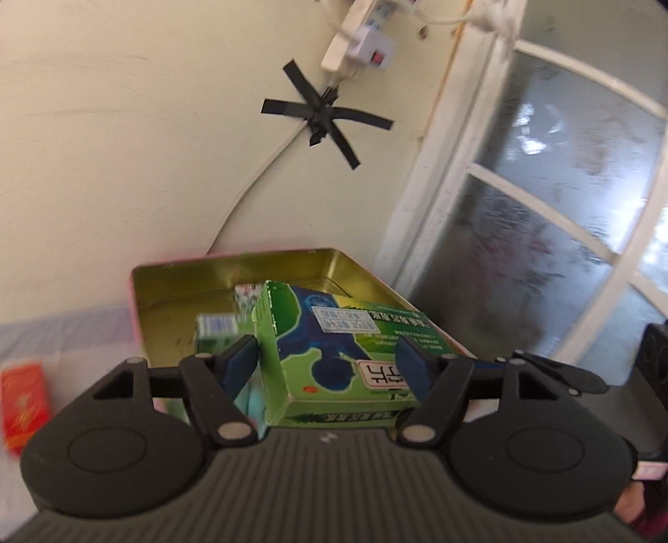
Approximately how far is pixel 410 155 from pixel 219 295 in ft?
1.32

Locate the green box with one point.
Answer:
(317, 376)

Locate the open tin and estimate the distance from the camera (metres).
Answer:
(234, 263), 0.379 metres

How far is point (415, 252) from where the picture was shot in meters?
0.62

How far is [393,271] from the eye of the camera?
64.4cm

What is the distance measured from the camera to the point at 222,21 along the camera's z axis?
22.3 centimetres

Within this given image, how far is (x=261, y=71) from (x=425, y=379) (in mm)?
331

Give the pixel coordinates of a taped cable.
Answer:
(322, 113)

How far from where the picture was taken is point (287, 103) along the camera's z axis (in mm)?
327

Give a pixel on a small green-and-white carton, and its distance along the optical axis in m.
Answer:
(217, 330), 0.288 m

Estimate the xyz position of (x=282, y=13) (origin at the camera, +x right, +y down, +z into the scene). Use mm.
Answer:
(-48, -278, 251)

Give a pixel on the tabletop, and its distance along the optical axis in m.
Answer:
(63, 334), 0.246 m

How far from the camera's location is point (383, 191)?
53.6cm

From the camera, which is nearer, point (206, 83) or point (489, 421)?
point (489, 421)

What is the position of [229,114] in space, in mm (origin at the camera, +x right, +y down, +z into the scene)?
(-105, -168, 295)

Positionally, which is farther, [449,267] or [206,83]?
[449,267]

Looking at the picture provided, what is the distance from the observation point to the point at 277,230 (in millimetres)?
435

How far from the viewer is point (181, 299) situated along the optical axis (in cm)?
35.5

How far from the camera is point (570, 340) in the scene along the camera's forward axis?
1.225 ft

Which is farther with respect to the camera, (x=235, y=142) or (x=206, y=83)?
(x=235, y=142)

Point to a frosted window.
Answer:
(564, 176)

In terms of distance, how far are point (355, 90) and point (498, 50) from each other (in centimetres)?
31.8

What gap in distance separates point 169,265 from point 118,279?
7.1 cm
